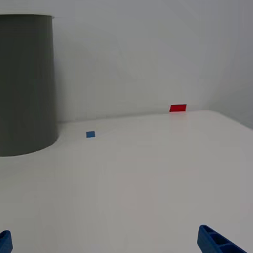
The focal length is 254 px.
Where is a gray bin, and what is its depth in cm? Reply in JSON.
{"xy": [6, 81], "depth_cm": 40.6}
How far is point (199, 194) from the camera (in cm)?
32.6
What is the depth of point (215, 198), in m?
0.316
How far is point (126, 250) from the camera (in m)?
0.247
